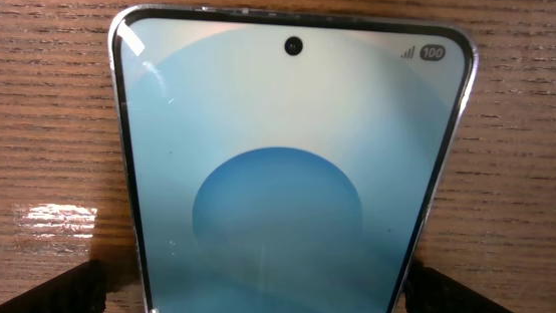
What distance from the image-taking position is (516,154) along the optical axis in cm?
8.5

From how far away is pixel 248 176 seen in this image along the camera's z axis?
78 mm

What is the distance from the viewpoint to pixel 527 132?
8.3cm

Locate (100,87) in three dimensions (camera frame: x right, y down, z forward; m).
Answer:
(-0.041, -0.016, 0.073)

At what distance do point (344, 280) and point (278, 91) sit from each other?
0.057 metres

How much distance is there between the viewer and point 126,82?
0.228 feet

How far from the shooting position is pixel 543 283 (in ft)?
0.339

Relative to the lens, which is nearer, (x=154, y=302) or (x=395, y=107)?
(x=395, y=107)

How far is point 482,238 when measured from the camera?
95mm

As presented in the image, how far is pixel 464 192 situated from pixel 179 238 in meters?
0.077

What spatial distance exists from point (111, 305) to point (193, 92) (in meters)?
0.077

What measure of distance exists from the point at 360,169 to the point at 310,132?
0.62 inches

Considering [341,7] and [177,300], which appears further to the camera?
[177,300]

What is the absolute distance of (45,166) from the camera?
8.0cm

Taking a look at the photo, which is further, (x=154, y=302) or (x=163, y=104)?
(x=154, y=302)

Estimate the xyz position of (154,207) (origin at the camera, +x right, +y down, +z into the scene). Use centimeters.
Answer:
(-3.2, 1.3, 8.1)

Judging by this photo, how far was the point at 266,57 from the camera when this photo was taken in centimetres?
6.8

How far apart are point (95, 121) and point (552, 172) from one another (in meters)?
0.117

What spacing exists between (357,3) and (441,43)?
2.0 centimetres

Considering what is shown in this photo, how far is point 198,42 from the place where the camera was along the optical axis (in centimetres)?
6.7

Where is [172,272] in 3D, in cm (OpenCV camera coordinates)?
(-3.0, 3.3, 9.0)
